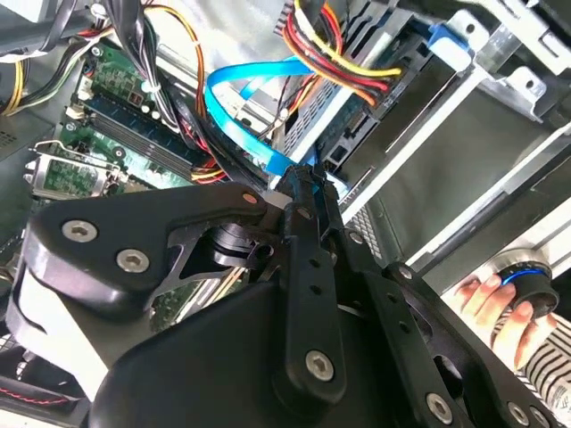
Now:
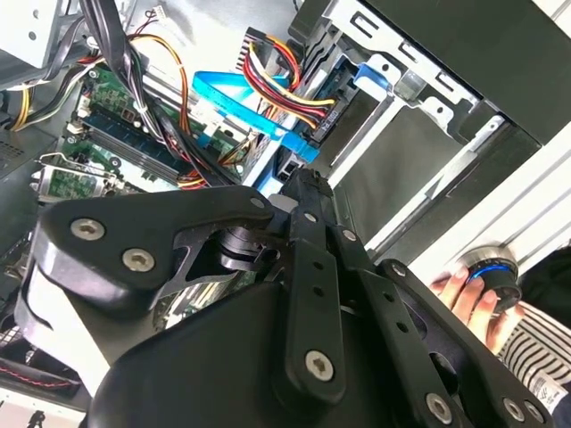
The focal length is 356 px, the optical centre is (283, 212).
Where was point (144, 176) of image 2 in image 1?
[151, 168]
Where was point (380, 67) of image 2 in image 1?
[464, 27]
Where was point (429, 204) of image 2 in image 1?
[506, 199]
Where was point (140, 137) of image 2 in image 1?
[148, 124]
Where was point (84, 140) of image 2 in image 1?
[85, 127]
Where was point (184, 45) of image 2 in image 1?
[200, 20]
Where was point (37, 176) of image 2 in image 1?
[32, 166]
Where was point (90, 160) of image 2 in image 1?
[91, 150]
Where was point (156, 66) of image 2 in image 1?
[168, 45]
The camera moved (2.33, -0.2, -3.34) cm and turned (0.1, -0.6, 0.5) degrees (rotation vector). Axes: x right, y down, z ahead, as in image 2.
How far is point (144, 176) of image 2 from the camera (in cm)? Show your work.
Same point in image 1: (151, 168)
Lens distortion: small
Corrected for the turn = (151, 168) rotated by (-0.1, 0.6, -0.5) degrees = (155, 170)
Disparity in x = 155 − 144 = 11 px
Pixels from centre = 155 − 283 = -128 px
Depth = (focal length × move right − pixels from centre × move ahead) / disparity = (356 × 2.33 − (-128) × (-3.34)) / 11 = (829.48 − 427.52) / 11 = 401.96 / 11 = 36.5 cm
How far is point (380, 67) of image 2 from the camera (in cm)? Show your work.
Same point in image 1: (464, 27)
Lens distortion: small
Corrected for the turn = (464, 27) rotated by (-0.1, 0.6, -0.5) degrees = (467, 25)
Disparity in x = 467 − 380 = 87 px
Pixels from centre = 467 − 283 = 184 px
Depth = (focal length × move right − pixels from centre × move ahead) / disparity = (356 × 2.33 − 184 × (-3.34)) / 87 = (829.48 − (-614.56)) / 87 = 1444.04 / 87 = 16.6 cm
